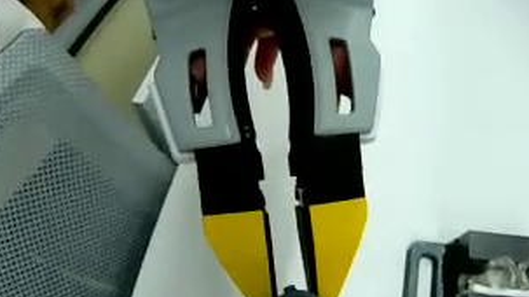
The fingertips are 110 millimeters off the table.
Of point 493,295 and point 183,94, point 493,295 is lower.
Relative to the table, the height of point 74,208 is 27 millimeters.
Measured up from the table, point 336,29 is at 168 millimeters.
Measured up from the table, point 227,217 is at 138 millimeters.
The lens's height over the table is 248 millimeters.
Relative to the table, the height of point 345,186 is 138 millimeters.
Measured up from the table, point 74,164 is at 48 millimeters.
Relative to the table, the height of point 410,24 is 0 millimeters.
